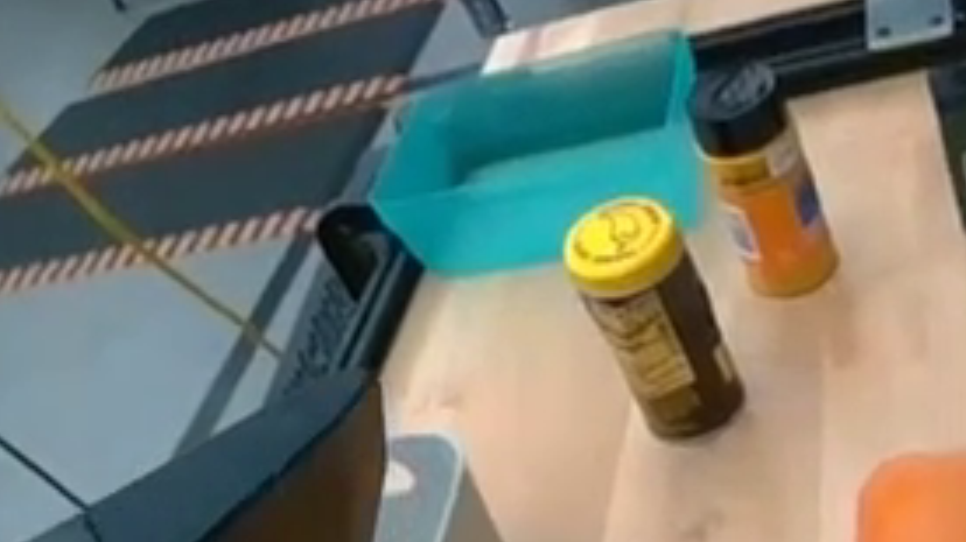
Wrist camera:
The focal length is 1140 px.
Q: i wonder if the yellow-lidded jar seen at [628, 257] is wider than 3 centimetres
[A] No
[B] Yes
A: B
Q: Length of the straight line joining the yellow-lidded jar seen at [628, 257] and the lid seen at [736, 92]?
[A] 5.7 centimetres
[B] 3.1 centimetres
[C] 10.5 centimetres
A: C
